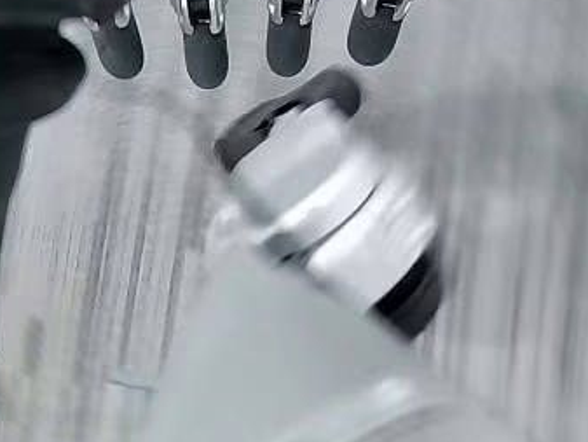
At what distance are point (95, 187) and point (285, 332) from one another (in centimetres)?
52.5

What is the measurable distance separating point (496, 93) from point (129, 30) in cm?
55.2

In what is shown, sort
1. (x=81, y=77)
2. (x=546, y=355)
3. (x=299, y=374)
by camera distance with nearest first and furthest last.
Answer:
(x=81, y=77), (x=299, y=374), (x=546, y=355)

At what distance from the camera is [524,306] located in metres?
0.624

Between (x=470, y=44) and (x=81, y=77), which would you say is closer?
(x=81, y=77)

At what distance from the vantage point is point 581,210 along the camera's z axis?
0.626 metres

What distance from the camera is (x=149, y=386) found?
0.656 metres

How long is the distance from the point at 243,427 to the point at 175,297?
0.456 meters

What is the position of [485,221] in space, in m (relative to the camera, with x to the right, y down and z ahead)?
(0.196, -0.001, 0.633)

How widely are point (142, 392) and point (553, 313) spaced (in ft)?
1.487

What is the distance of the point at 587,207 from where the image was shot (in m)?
0.625

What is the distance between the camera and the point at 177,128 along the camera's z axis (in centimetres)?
67.6

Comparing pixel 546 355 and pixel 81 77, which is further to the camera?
pixel 546 355

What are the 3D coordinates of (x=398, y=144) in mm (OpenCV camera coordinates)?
(113, -86, 647)

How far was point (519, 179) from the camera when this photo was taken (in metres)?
0.633

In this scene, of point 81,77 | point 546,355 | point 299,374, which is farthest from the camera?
point 546,355

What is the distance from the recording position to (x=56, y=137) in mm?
695

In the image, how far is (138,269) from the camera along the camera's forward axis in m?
0.668

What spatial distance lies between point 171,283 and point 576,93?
48.3 cm

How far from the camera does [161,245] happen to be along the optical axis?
66.7cm

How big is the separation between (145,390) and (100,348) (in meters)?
0.077

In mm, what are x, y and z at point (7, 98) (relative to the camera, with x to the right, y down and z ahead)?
(-30, -13, 53)
